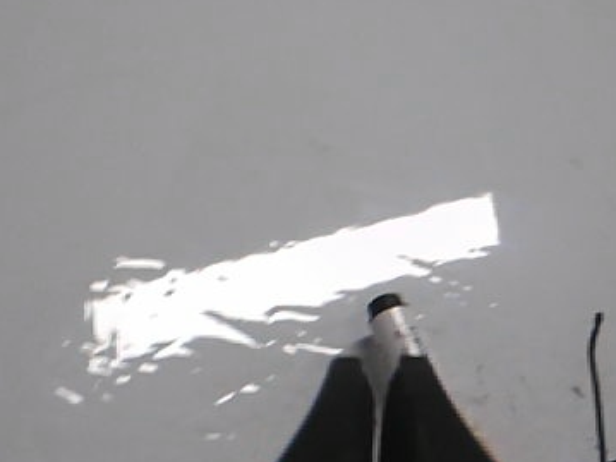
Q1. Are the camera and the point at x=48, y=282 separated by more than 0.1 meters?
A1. yes

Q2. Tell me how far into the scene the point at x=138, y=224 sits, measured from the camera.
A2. about 0.310 meters

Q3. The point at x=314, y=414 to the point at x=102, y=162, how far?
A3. about 0.243 meters

